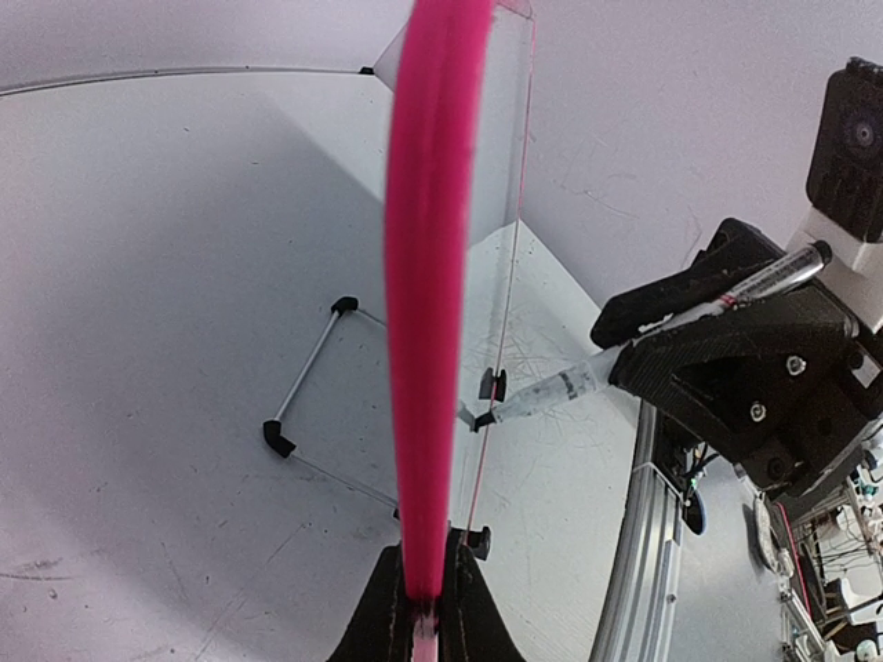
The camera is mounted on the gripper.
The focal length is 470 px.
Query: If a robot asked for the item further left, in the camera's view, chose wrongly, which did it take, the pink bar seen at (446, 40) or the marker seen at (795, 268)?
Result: The marker.
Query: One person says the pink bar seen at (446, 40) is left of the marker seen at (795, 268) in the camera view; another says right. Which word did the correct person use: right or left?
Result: Left.
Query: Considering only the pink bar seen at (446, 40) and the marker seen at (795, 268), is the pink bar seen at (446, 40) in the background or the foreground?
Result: The foreground.
